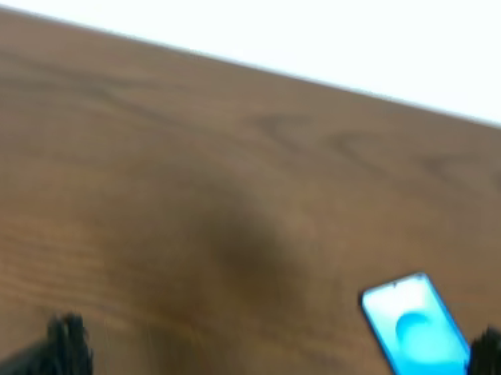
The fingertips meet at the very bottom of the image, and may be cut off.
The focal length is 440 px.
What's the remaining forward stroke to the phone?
About 208 millimetres
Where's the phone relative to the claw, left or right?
Right
